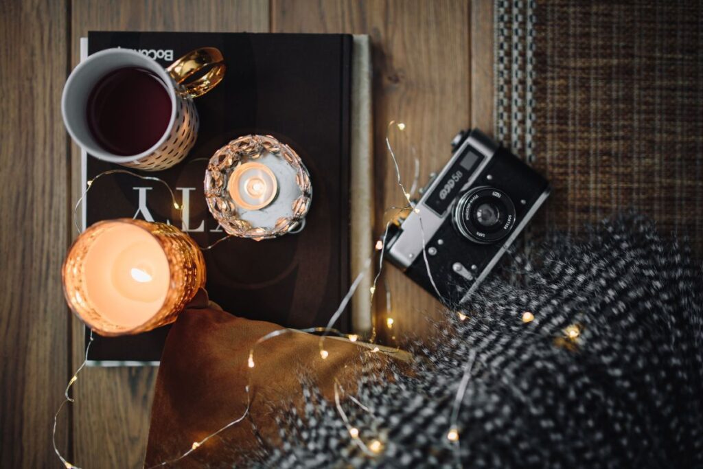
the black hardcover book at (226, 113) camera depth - 0.417 metres
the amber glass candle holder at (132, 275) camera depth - 0.358 metres
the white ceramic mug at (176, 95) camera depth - 0.352 metres
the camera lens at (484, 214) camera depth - 0.418 metres
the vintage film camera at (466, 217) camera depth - 0.417 metres
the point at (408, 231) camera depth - 0.429 metres
